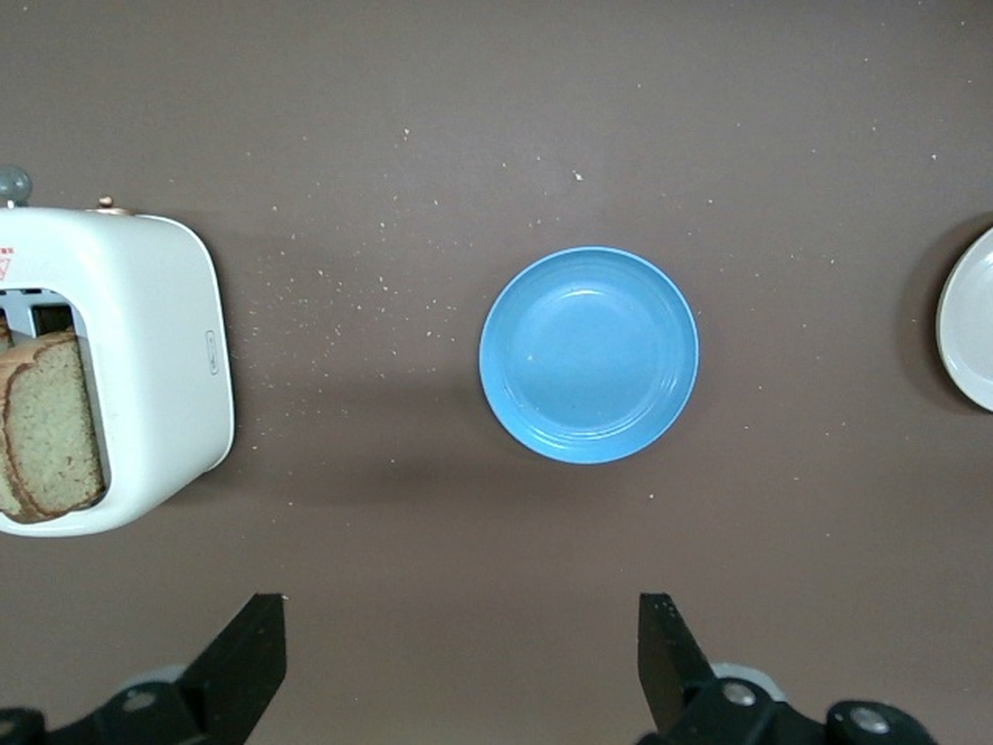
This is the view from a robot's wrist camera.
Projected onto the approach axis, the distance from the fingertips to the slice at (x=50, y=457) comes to 19.8 cm.
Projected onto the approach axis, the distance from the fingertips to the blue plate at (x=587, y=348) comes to 39.7 cm.
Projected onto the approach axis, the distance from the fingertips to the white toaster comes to 24.9 cm.
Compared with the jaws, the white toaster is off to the left.
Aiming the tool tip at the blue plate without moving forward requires 8.8 cm to the right and 5.6 cm up.
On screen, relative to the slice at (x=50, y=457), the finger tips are lower.
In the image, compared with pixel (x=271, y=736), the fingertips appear higher.
